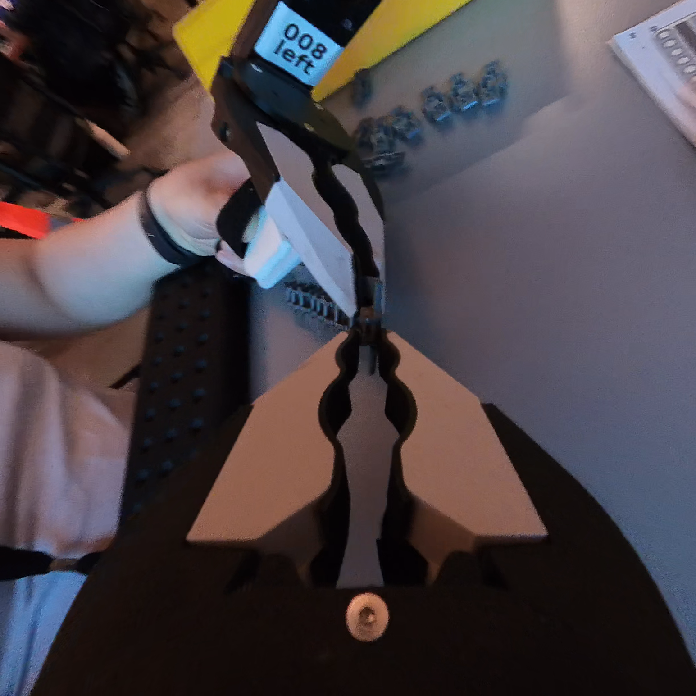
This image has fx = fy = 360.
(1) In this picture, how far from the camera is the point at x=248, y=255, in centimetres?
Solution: 20 centimetres
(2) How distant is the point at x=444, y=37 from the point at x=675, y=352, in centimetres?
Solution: 30 centimetres
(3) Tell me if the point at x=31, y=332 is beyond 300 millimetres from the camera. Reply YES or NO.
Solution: YES
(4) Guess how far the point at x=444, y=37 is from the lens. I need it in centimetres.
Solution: 30 centimetres
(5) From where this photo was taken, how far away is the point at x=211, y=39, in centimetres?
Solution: 30 centimetres
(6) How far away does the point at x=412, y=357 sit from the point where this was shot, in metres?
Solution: 0.11 metres
